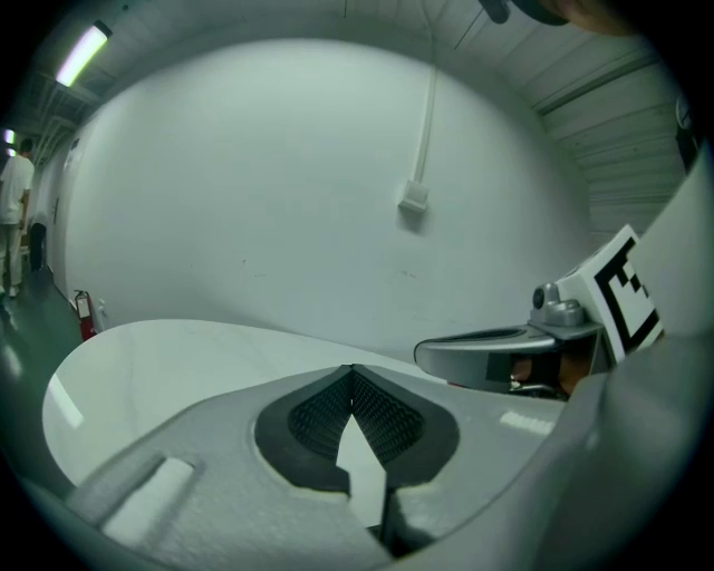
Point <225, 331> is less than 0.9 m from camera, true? yes
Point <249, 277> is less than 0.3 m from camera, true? no
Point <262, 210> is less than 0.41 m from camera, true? no
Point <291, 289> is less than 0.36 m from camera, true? no
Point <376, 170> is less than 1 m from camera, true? yes
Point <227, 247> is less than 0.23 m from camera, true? no
